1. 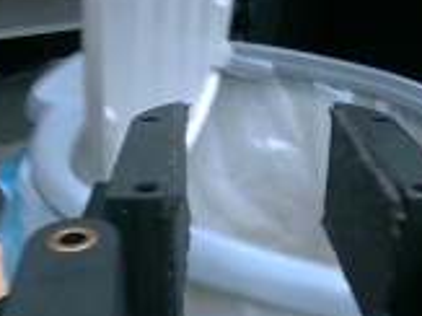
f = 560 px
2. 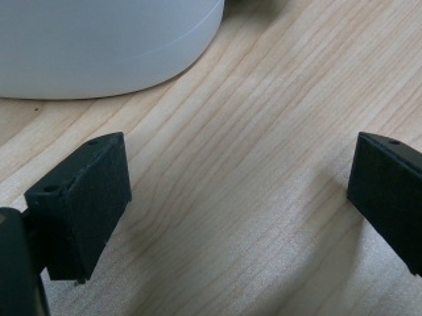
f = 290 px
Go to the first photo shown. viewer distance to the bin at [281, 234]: 35.9 cm.
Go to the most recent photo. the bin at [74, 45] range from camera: 9.1 cm.
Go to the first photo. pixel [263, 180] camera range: 35.0 cm.
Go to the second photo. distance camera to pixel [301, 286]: 8.9 cm.
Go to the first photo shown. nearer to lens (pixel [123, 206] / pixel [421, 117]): Pixel [123, 206].
